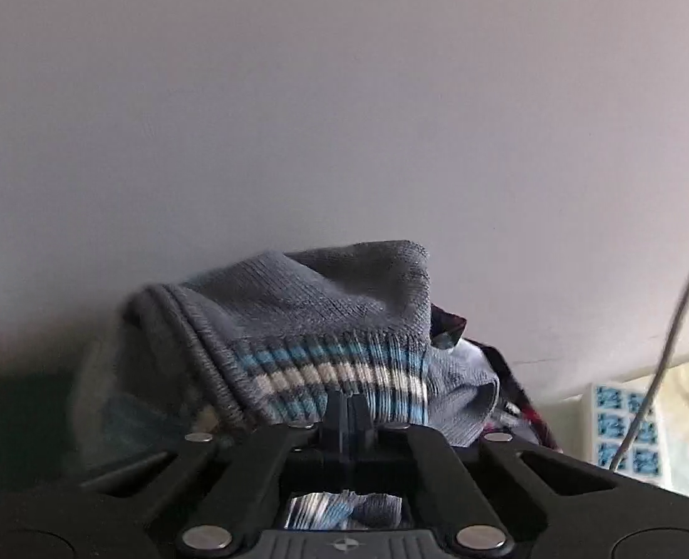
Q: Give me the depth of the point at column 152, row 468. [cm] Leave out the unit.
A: 7.7
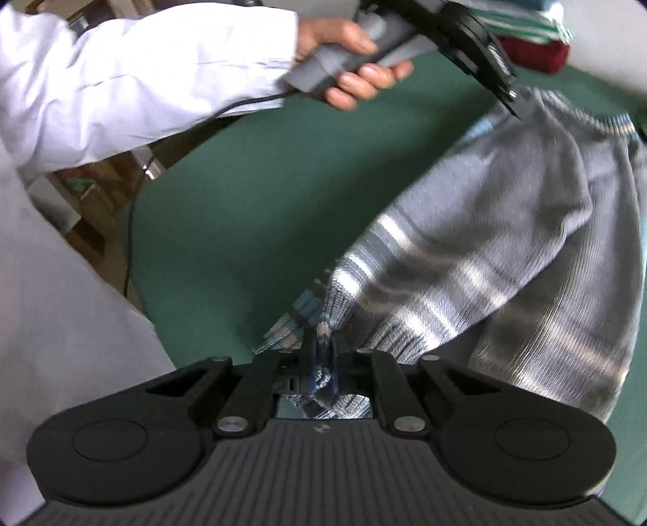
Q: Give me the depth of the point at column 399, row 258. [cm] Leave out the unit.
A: 19.1
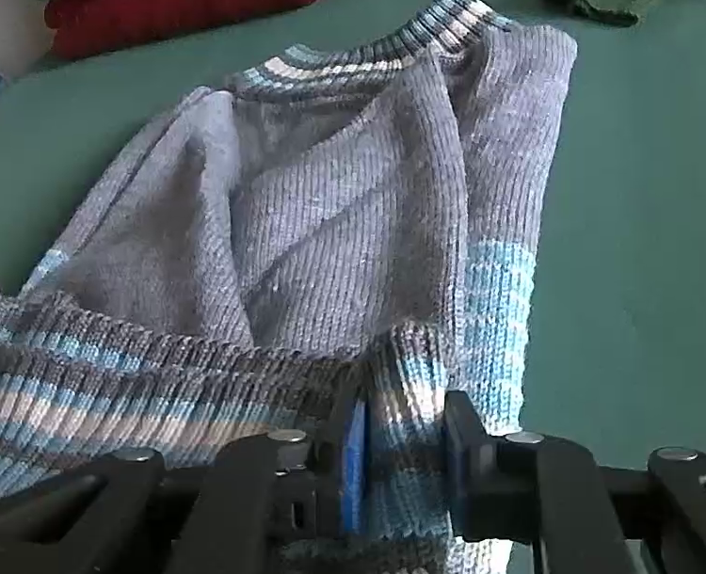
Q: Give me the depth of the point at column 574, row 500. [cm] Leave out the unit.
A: 7.6
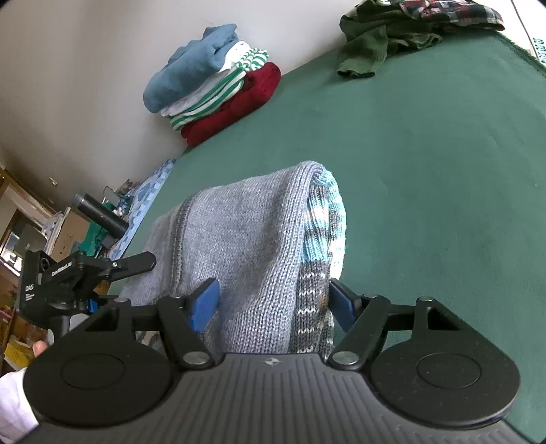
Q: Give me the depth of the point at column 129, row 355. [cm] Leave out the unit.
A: 5.1
